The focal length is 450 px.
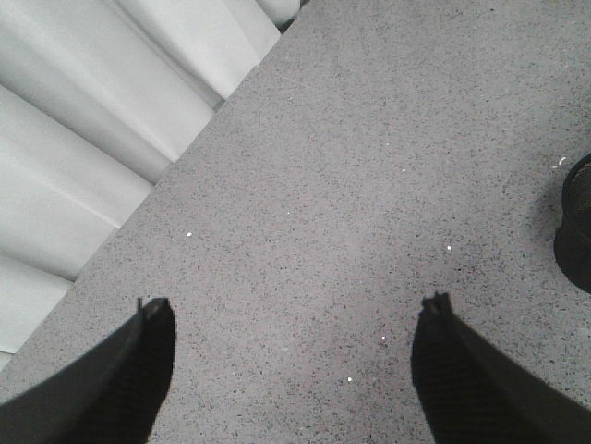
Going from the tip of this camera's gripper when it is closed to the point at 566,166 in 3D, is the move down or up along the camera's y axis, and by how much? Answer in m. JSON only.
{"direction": "up", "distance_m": 0.067}

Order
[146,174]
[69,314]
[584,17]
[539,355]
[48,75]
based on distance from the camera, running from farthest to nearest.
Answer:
[146,174] > [69,314] > [584,17] > [48,75] > [539,355]

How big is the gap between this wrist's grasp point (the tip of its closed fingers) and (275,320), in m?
0.351

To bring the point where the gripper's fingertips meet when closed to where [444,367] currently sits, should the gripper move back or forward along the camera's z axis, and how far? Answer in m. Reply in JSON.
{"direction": "back", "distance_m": 0.021}

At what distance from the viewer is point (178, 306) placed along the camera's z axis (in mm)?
503

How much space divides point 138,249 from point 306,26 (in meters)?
0.375

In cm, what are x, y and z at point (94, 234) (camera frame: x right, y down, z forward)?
(-25.0, 3.8, 57.0)

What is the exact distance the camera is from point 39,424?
0.063 metres

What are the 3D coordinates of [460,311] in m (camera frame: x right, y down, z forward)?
(0.143, 0.094, 0.400)

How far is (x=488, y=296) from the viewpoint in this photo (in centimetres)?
39.7

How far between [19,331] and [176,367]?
21.6 cm

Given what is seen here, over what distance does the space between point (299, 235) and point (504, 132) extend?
234mm

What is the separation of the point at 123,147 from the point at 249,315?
0.263m

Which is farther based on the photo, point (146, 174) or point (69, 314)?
point (146, 174)

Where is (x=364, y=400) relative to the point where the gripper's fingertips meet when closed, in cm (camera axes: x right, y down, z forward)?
(5.9, 13.6, 27.8)

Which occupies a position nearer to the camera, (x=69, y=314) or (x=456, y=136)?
(x=456, y=136)

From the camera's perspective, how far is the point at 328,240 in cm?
47.6

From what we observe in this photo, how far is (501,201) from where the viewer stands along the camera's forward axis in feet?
1.416

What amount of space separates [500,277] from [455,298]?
0.136 ft

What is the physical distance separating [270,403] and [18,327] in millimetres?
324

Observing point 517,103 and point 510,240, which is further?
point 517,103

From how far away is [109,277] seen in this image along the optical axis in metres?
0.557

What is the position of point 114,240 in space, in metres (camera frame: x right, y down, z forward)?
(-0.230, 0.046, 0.581)

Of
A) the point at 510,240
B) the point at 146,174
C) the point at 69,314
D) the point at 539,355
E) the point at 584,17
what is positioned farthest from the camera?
the point at 146,174

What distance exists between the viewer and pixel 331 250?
1.542 feet

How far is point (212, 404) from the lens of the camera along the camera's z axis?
44.0 centimetres

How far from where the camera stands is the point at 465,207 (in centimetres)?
44.1
